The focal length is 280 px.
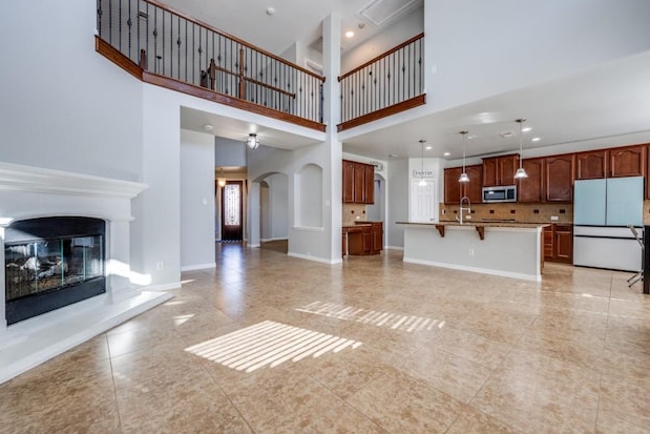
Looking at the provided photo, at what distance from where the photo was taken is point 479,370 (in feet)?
6.61

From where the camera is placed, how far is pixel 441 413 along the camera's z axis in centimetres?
159

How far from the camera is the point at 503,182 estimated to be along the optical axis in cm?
698

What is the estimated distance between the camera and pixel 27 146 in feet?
8.29

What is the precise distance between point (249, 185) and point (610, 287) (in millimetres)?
8617

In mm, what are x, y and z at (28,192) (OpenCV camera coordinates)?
(-2572, -210, 2432)

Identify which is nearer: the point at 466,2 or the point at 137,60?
the point at 466,2

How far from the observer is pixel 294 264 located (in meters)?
6.13

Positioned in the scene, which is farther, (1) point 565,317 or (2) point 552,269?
(2) point 552,269

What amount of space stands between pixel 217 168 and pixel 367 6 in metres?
6.79

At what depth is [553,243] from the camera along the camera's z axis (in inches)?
243

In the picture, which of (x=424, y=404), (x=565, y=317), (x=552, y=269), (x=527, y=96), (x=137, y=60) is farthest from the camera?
(x=137, y=60)

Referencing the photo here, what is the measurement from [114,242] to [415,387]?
3.56m

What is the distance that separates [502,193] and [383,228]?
3.27 metres

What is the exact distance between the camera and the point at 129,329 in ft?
9.09

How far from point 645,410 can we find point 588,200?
551 centimetres

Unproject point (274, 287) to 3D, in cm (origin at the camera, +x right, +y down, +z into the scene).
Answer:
(-77, 107, 427)

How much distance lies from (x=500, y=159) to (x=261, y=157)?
656cm

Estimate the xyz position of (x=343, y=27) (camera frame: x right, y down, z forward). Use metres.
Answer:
(0.44, -4.42, 6.52)

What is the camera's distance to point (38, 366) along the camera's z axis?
2.07m

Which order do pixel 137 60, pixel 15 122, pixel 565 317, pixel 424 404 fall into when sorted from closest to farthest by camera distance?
1. pixel 424 404
2. pixel 15 122
3. pixel 565 317
4. pixel 137 60

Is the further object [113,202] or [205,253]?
[205,253]

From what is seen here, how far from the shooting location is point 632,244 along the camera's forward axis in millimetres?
5148
